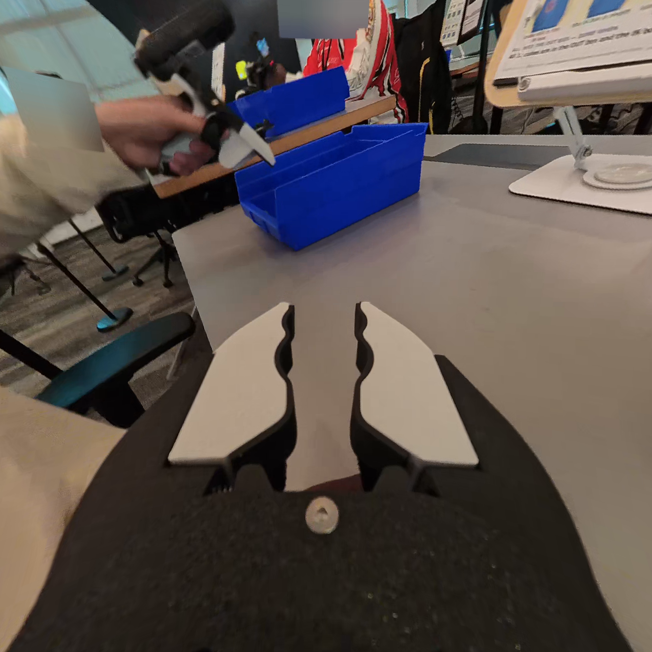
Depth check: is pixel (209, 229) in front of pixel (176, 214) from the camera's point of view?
Yes
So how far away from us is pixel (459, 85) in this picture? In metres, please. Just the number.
3.53
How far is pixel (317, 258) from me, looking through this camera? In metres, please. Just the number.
0.41
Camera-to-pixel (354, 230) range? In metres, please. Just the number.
0.46
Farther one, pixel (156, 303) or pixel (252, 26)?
pixel (252, 26)
